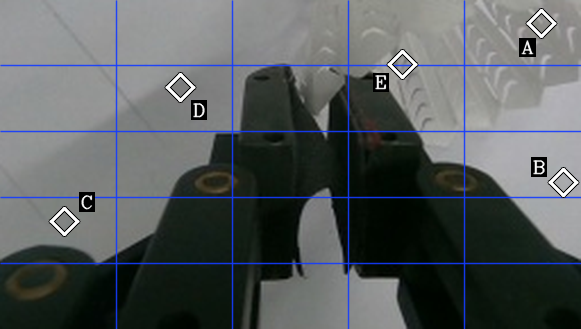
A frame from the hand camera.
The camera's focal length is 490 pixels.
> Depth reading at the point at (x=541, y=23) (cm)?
10.5 centimeters
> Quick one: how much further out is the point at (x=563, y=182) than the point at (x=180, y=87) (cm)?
2.6 centimeters
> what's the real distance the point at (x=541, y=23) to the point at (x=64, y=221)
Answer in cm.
11.4 centimeters
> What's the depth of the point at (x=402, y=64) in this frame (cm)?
12.6 centimeters
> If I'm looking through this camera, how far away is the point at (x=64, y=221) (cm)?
11.1 centimeters
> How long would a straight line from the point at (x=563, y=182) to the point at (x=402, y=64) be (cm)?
6.3 centimeters
